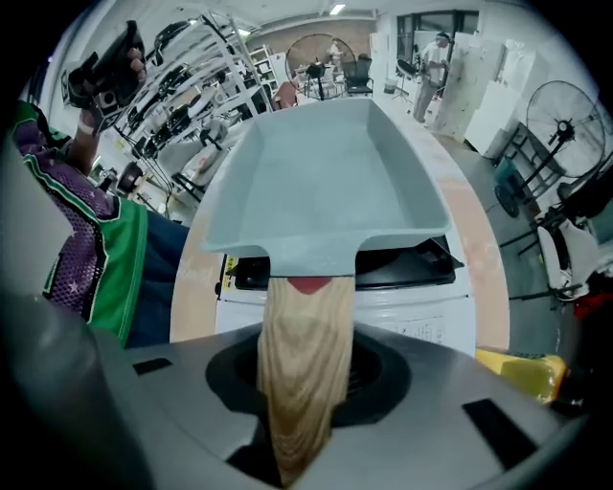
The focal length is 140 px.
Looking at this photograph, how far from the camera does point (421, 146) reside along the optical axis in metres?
0.272

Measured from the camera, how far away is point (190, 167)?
95.1 cm

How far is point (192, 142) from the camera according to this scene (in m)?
0.935

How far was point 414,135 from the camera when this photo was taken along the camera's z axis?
294mm

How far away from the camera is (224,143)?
1281 millimetres

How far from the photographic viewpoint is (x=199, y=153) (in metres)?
0.994

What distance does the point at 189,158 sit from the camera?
100.8 centimetres
